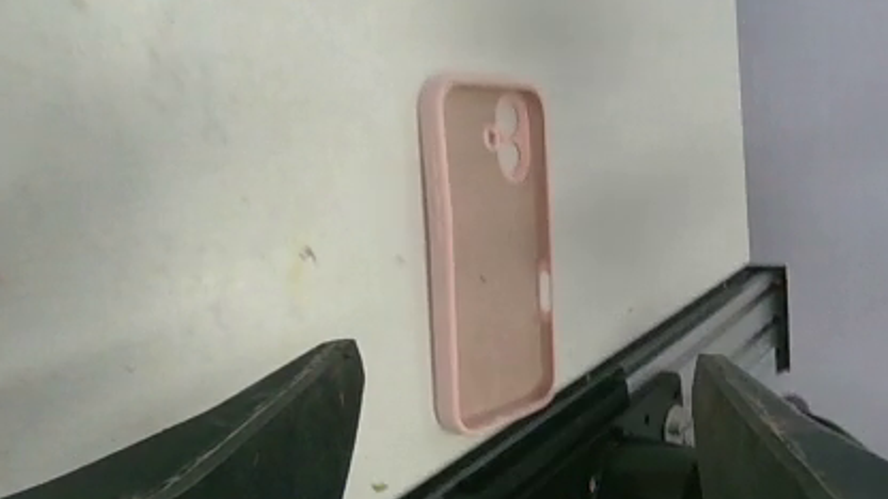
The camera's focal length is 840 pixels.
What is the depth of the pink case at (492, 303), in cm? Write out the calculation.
Physical span ≈ 15.2 cm
Endpoints: (480, 80), (499, 427)
Span in pixels = sqrt((499 - 480)^2 + (427 - 80)^2) = 348 px
Depth = focal length * physical span / span in pixels = 840 * 15.2 / 348 = 36.7 cm
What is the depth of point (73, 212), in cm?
22.6
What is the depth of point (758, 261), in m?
0.706
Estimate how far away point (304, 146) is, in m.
0.289
